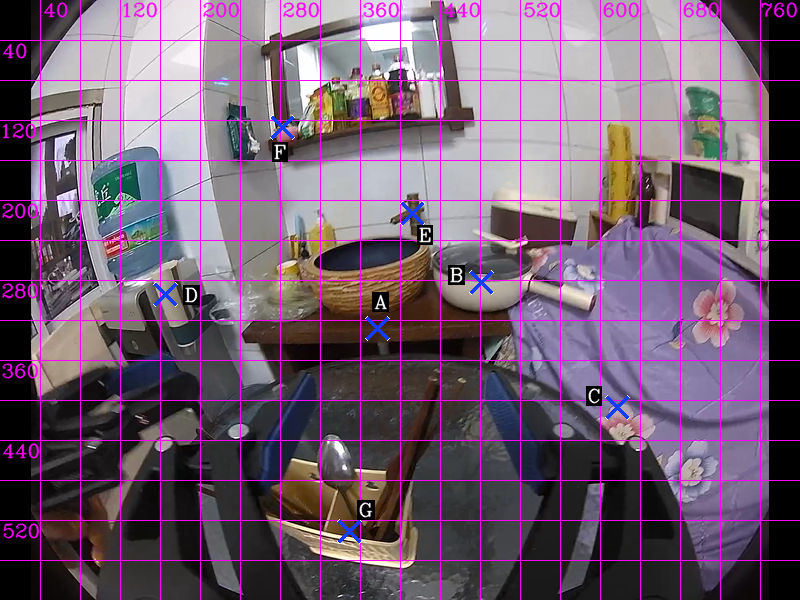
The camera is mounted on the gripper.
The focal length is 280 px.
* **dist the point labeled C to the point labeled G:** 617 millimetres.
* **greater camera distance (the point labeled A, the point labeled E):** The point labeled E.
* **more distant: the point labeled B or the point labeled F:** The point labeled F.
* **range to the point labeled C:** 478 millimetres.
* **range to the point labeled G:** 217 millimetres.
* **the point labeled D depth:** 575 millimetres.
